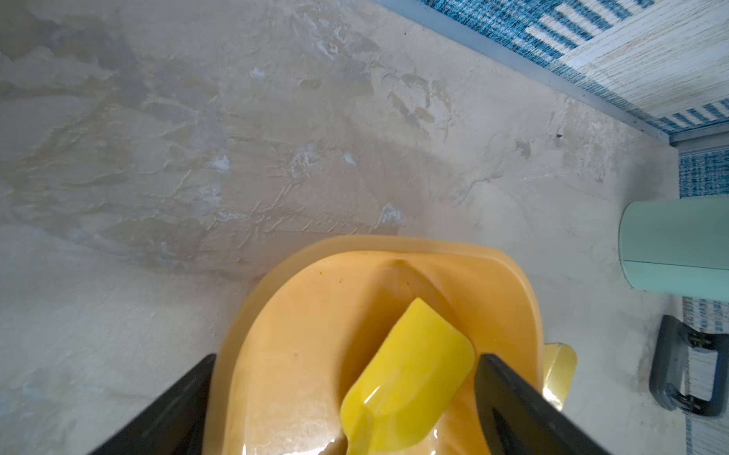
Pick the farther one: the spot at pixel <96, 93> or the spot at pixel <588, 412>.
the spot at pixel <588, 412>

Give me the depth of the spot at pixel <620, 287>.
13 inches

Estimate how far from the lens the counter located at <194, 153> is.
5 inches

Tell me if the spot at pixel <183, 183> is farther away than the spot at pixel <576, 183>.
no

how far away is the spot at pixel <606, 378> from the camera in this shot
12 inches

